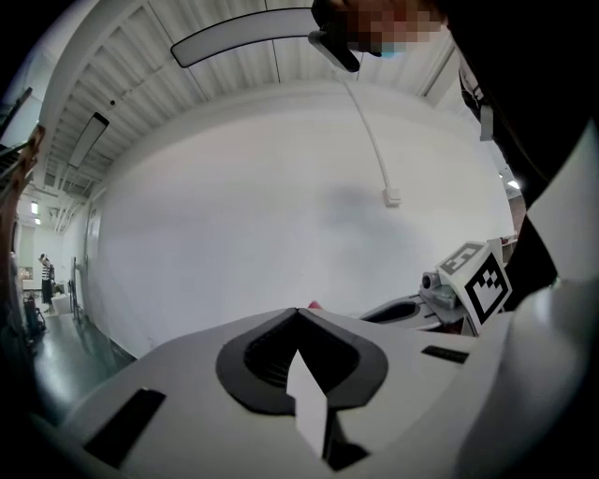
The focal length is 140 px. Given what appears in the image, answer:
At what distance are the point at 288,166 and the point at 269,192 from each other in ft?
0.61

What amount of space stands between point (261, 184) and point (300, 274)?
515 mm

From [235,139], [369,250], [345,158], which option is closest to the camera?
[369,250]

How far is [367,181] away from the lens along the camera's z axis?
690 millimetres

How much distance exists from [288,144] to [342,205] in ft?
1.58

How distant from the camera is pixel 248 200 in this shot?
722 millimetres

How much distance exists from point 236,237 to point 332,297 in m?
0.57

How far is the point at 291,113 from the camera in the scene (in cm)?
77.9

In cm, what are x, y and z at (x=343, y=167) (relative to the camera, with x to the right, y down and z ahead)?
(24.9, -38.6, 70.7)

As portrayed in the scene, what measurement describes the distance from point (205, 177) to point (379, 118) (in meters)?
1.25

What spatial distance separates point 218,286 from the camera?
2.238 ft

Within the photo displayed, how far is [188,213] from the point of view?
2.445 feet

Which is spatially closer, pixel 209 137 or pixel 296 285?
pixel 296 285

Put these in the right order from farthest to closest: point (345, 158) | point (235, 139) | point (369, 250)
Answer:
point (235, 139) > point (345, 158) > point (369, 250)

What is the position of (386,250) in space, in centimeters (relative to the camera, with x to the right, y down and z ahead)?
(44.6, 6.0, 64.3)

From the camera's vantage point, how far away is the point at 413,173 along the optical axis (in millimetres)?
677

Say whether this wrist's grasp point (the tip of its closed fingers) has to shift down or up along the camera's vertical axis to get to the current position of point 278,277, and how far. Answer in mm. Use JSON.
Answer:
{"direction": "down", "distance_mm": 137}

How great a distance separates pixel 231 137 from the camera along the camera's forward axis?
787mm

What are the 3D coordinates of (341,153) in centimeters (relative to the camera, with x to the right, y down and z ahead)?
(24.9, -48.3, 71.8)

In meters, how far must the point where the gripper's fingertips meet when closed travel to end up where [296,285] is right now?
0.57

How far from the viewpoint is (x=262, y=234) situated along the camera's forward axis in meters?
0.70

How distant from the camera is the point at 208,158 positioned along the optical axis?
781mm

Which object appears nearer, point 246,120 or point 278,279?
point 278,279

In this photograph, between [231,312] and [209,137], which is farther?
[209,137]

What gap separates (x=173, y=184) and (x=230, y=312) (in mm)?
951

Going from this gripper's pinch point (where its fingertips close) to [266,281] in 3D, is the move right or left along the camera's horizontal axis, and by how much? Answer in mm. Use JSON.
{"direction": "left", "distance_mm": 161}

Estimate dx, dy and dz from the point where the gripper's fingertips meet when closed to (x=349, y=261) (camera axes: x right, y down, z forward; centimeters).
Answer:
(24.2, 5.8, 54.1)
